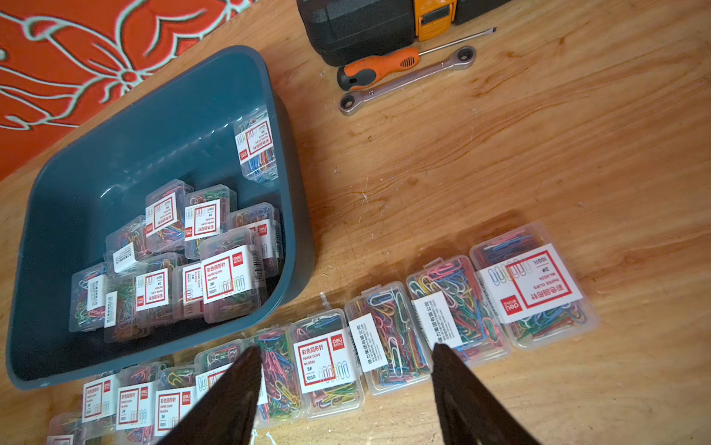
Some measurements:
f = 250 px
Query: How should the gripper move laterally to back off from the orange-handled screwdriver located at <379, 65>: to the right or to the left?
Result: left
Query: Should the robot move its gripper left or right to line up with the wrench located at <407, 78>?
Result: right
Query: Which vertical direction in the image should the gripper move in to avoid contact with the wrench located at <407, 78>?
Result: down
